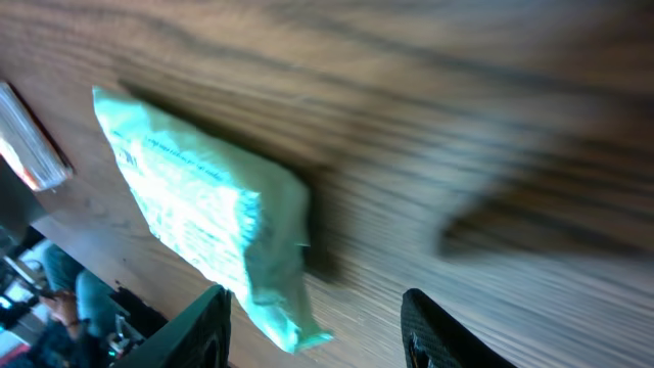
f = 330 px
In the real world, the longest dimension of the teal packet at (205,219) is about 4.5 in.
